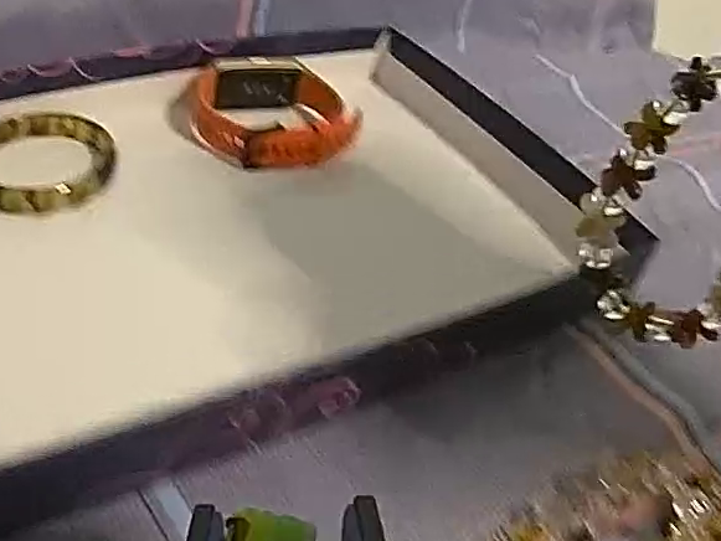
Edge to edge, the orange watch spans 7.4 centimetres.
